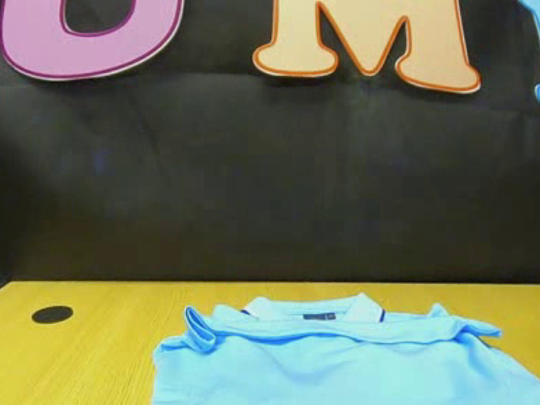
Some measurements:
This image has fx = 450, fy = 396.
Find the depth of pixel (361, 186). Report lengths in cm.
60.3cm
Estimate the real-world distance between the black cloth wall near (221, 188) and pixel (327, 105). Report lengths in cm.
19.1cm
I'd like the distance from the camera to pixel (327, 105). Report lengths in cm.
58.4cm
